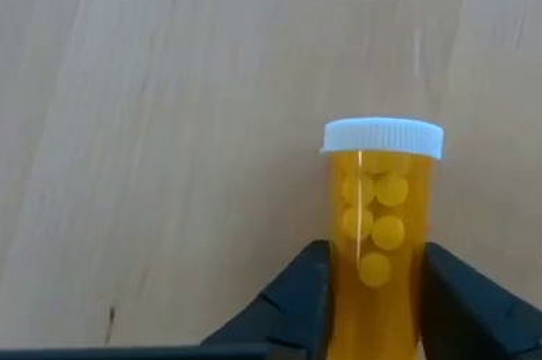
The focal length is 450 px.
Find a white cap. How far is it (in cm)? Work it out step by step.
Pixel: (383, 138)
Edges: (324, 133), (442, 139)
Size in pixels = √((442 - 324)² + (139 - 133)²) = 118 px
Physical size ≈ 2.7 cm
Distance from the camera = focal length · physical size / size in pixels = 450 · 2.7 / 118 = 10.3 cm
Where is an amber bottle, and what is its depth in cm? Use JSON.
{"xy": [379, 282], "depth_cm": 9.5}
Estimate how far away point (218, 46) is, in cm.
11.3
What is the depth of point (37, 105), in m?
0.11
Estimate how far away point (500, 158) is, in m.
0.12
